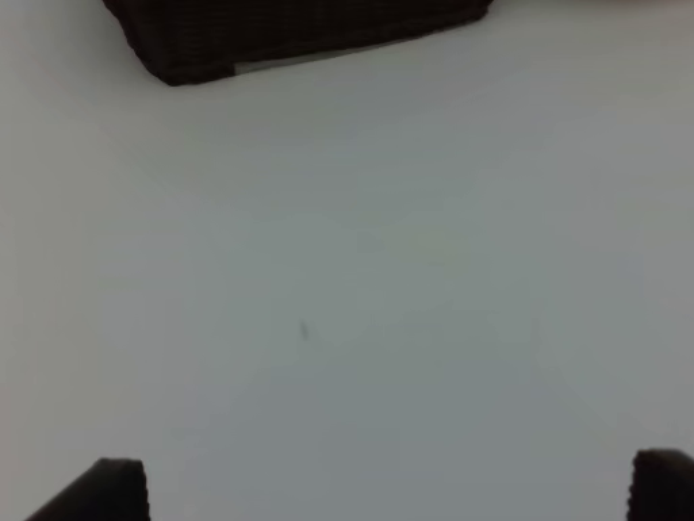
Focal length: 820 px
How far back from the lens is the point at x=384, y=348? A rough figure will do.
17 inches
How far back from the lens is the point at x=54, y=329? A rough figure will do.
17 inches
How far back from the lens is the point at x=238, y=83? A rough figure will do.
22 inches
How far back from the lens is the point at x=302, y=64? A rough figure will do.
22 inches
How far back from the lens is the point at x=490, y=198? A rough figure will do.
20 inches
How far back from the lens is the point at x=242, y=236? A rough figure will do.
19 inches
